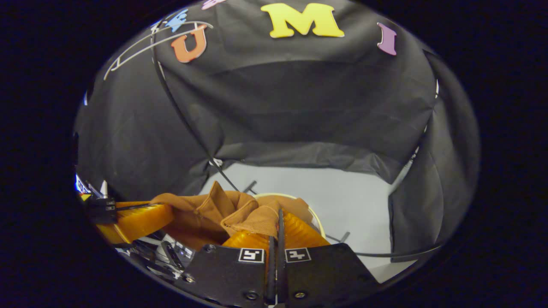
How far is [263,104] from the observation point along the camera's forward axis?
0.746 metres

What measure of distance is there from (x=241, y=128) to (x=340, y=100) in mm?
662

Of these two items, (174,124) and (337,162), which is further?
(337,162)

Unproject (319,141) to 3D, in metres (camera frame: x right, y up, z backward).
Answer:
(0.315, 0.124, -0.931)

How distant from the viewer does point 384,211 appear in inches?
31.29

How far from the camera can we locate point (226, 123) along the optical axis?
2.913ft

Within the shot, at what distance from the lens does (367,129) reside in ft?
2.486

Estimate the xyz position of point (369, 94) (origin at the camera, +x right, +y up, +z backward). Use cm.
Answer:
(52.2, 39.5, -55.1)

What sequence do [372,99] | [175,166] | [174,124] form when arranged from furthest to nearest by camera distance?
[175,166]
[174,124]
[372,99]

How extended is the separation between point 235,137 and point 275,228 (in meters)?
0.964

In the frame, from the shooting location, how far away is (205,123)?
0.888 meters

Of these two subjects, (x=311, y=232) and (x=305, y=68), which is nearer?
(x=311, y=232)

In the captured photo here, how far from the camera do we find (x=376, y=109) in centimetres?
61.1

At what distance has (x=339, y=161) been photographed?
3.537 ft

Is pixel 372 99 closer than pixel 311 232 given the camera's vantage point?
No

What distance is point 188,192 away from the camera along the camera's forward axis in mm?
1116

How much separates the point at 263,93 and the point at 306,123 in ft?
1.097

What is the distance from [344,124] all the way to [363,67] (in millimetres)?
435

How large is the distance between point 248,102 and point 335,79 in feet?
1.688

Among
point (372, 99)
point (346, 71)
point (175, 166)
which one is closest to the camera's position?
point (346, 71)

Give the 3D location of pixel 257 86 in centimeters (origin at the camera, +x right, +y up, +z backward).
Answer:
(-9.5, 43.5, -65.3)

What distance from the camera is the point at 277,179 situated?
1162 millimetres

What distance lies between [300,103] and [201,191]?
1.160 metres
